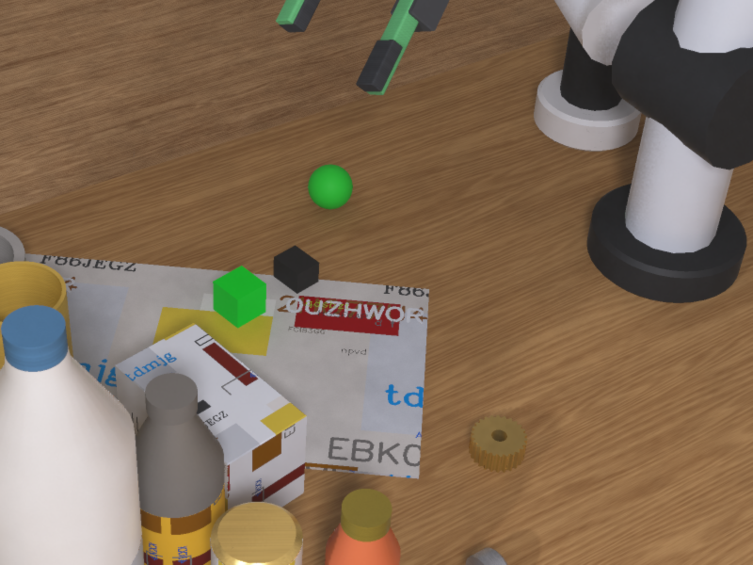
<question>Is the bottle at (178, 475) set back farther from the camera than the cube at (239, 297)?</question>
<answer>no</answer>
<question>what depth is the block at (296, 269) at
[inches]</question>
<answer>46.1 inches</answer>
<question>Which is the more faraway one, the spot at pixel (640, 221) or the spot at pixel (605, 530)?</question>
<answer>the spot at pixel (640, 221)</answer>
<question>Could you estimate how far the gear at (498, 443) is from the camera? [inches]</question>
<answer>41.1 inches</answer>
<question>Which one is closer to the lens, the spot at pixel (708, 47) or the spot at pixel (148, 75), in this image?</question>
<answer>the spot at pixel (708, 47)</answer>
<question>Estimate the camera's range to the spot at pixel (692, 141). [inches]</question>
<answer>43.3 inches</answer>
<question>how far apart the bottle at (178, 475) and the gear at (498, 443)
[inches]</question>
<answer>11.5 inches</answer>
